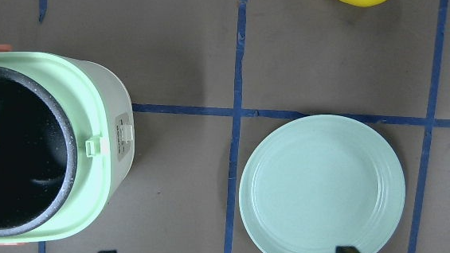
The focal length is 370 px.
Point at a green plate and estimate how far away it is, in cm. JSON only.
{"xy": [321, 188], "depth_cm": 46.7}
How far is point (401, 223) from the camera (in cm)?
47.7
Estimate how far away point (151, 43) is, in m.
0.46
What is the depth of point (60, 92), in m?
0.29
